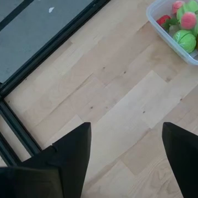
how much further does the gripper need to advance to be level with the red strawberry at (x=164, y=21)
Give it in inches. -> Around 13.2 inches to go.
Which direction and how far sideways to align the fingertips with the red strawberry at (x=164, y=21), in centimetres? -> Something like 10.5 centimetres right.
